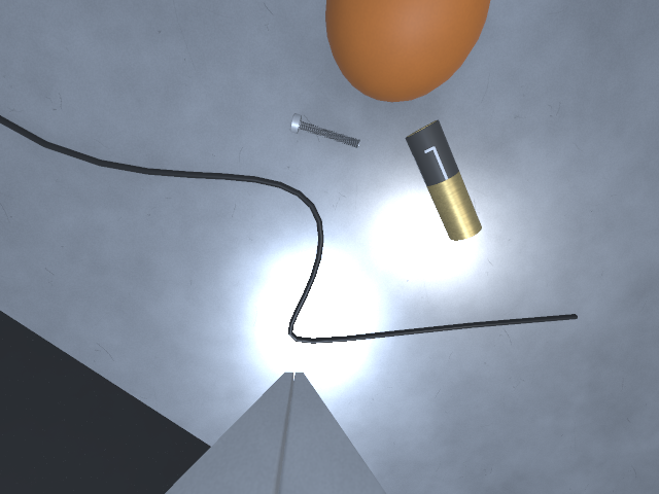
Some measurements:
Question: How far away from the viewer does the ball seen at <402, 42> sit?
Answer: It's roughly 9.3 centimetres from the lens.

Question: Which one is deeper in the image, pixel <68, 426> or pixel <284, 57>?
Answer: Pixel <68, 426> is further.

Question: How far do you reckon pixel <305, 35> is from the ball seen at <402, 42>?
Answer: Around 7.0 centimetres.

Question: Estimate depth: the battery seen at <444, 181>.
Answer: Roughly 14.3 centimetres.

Question: Pixel <628, 440> is how far from the camera?
Answer: 22.2 centimetres, roughly.

Question: The bolt seen at <320, 132>: less than 7.3 centimetres from camera? Answer yes or no.
Answer: No

